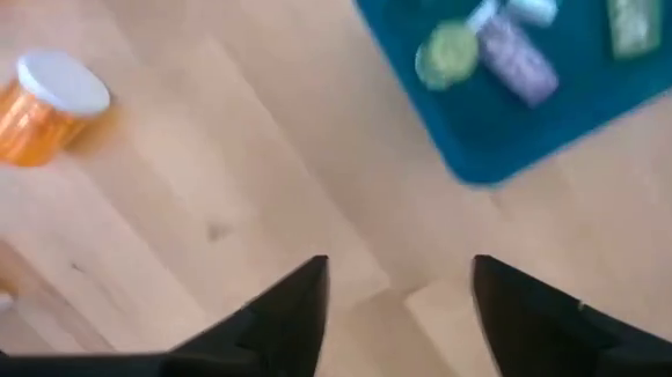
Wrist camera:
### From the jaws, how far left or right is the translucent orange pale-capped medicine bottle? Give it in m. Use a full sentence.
I need to move sideways to line up with the translucent orange pale-capped medicine bottle, and the move is 0.192 meters left.

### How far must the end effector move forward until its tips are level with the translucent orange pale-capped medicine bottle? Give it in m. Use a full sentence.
The fingertips would draw even with the translucent orange pale-capped medicine bottle after a forward move of 0.124 meters.

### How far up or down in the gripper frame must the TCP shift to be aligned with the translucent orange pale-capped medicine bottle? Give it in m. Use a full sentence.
The end-effector-frame vertical offset from the gripper line to the translucent orange pale-capped medicine bottle comes out to 0.041 meters up.

